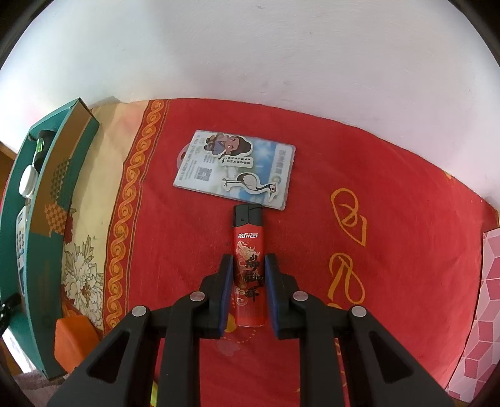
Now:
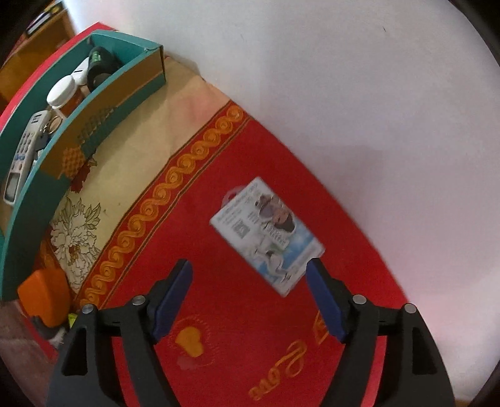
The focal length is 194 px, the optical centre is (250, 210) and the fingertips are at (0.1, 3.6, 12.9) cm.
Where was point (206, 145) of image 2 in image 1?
[147, 137]
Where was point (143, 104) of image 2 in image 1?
[91, 146]
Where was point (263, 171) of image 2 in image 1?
[199, 124]
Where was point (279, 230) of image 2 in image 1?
[238, 155]
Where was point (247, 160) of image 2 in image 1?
[182, 126]
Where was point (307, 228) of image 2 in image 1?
[265, 140]
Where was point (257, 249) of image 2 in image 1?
[226, 181]
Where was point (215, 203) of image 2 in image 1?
[172, 169]
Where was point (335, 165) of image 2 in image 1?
[251, 78]
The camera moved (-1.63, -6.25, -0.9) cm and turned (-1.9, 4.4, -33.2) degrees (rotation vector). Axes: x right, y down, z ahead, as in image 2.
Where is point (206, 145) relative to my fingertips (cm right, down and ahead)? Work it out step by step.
In image 1: (147, 137)
Lens distortion: too large to triangulate
Depth ≈ 15.1 cm
Right of the camera ≈ -3.7 cm
Down from the camera ≈ -5.4 cm
From the fingertips = (right, down, depth) − fingertips = (-3.7, -5.4, 15.1) − (0.1, 3.6, 12.9) = (-3.8, -9.0, 2.2) cm
If I closed now, would that point be between the fingertips? no
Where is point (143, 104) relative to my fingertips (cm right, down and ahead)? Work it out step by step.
In image 1: (91, 146)
Lens distortion: too large to triangulate
Depth ≈ 14.5 cm
Right of the camera ≈ -10.4 cm
Down from the camera ≈ -10.2 cm
From the fingertips = (right, down, depth) − fingertips = (-10.4, -10.2, 14.5) − (0.1, 3.6, 12.9) = (-10.5, -13.8, 1.6) cm
If I closed now, would that point be between the fingertips? no
